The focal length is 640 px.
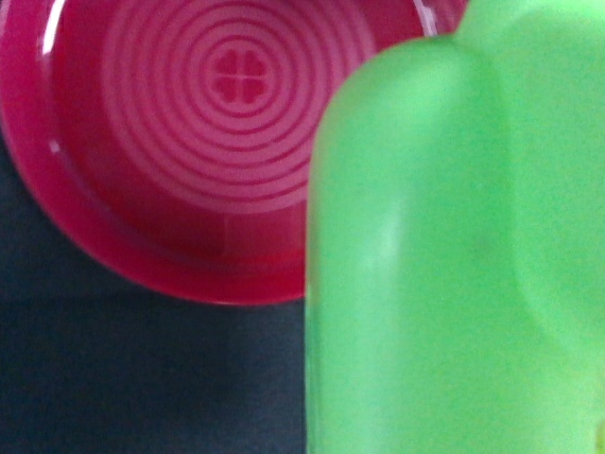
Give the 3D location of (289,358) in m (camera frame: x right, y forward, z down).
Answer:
(-0.006, 0.268, 0.054)

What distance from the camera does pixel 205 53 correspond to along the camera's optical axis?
0.871ft

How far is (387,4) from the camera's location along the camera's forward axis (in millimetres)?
266

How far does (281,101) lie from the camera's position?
26.6cm

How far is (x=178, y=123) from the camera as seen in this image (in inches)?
10.46

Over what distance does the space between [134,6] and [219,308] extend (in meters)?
0.129

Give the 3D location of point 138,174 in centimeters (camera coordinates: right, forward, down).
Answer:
(-6.7, 26.5, -2.2)

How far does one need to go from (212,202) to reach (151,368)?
2.91 inches

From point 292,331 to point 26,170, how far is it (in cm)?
12.3

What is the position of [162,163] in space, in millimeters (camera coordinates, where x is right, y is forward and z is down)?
(-57, 265, -26)

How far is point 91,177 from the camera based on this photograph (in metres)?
0.263

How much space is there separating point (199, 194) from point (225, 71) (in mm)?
52

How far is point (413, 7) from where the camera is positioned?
0.264 meters

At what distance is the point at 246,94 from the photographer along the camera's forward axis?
0.265m

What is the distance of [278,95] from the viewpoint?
0.266m

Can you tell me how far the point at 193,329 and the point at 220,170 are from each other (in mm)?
67

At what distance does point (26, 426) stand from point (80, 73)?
0.148 m

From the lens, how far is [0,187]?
268mm
